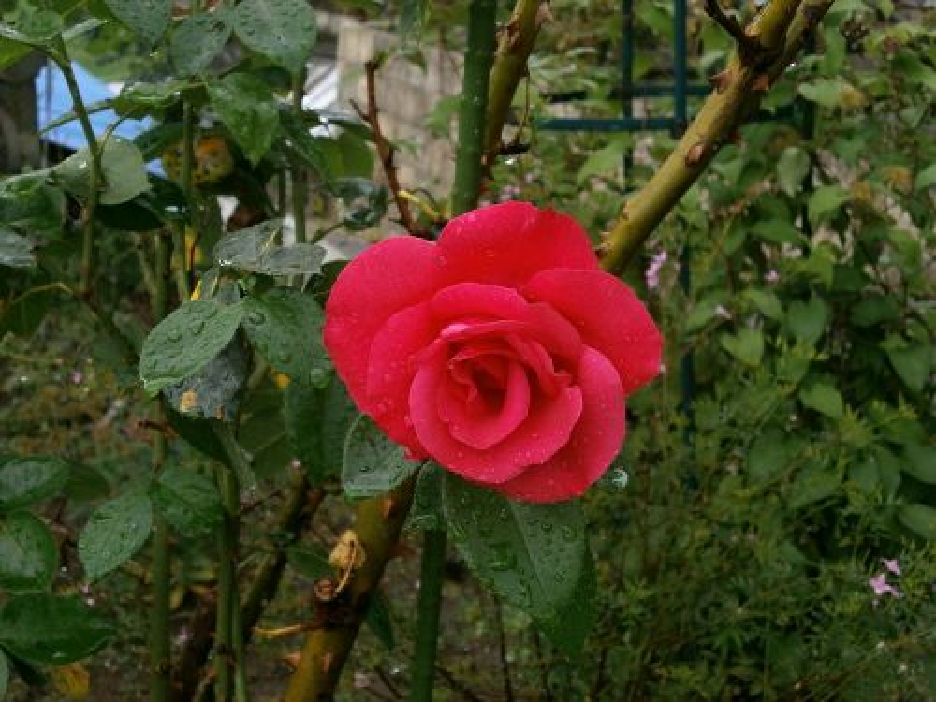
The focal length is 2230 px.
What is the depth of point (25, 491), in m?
0.788
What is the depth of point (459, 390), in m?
0.614
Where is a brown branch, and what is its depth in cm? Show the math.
Position in the image: (386, 152)
Edges: (364, 64), (412, 234)
Span in pixels = √((412 - 364)² + (234 - 64)²) = 177 px
Real span ≈ 6.4 cm
Depth = focal length × real span / span in pixels = 2230 × 6.4 / 177 = 80.6 cm
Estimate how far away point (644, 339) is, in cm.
62.2
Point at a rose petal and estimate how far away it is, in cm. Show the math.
Position in the image: (375, 302)
Edges: (336, 367), (416, 238)
Span in pixels = √((416 - 336)² + (367 - 238)²) = 152 px
Real span ≈ 4.3 cm
Depth = focal length × real span / span in pixels = 2230 × 4.3 / 152 = 63.1 cm
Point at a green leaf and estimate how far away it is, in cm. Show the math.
Position in the image: (528, 556)
Edges: (446, 474), (592, 622)
Span in pixels = √((592 - 446)² + (622 - 474)²) = 208 px
Real span ≈ 6.0 cm
Depth = focal length × real span / span in pixels = 2230 × 6.0 / 208 = 64.3 cm
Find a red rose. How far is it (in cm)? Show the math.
Position in the image: (495, 349)
Edges: (337, 285), (622, 401)
Span in pixels = √((622 - 337)² + (401 - 285)²) = 308 px
Real span ≈ 8.5 cm
Depth = focal length × real span / span in pixels = 2230 × 8.5 / 308 = 61.5 cm
